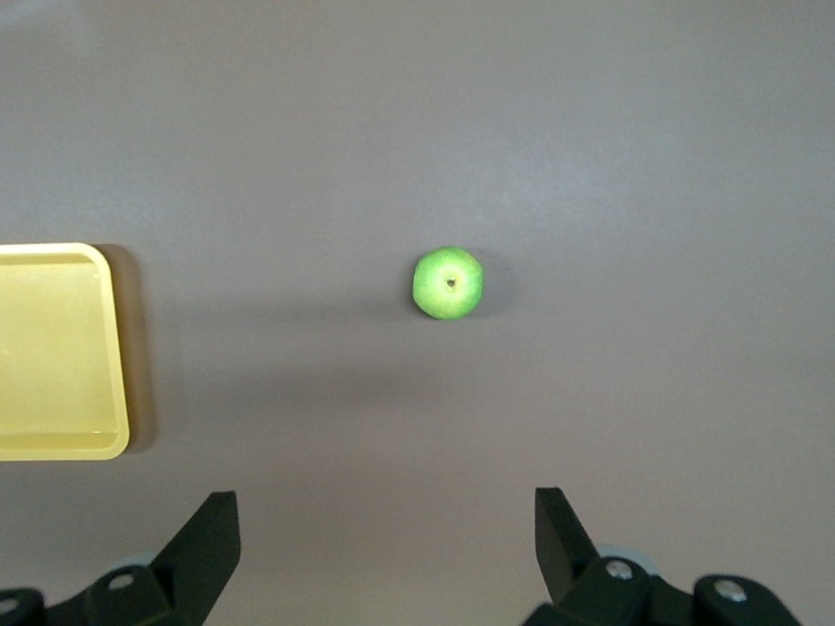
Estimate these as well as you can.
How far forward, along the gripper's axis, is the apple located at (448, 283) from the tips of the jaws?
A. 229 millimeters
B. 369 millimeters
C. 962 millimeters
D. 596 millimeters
B
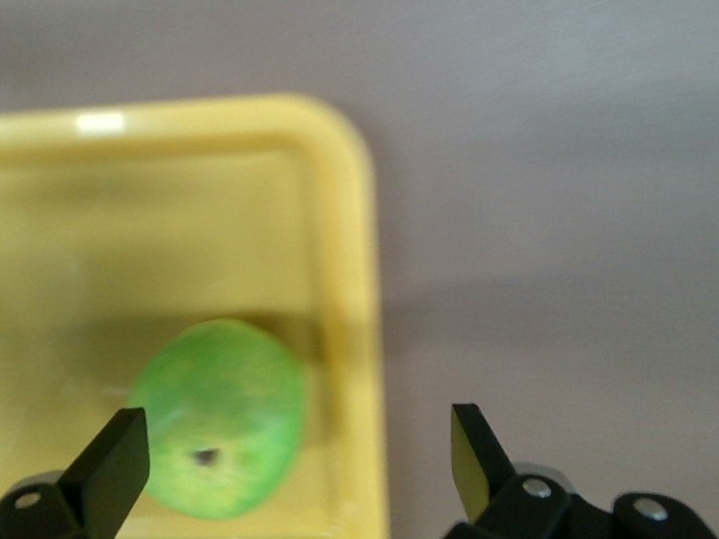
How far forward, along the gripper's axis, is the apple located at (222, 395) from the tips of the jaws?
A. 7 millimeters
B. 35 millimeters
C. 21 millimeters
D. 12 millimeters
B
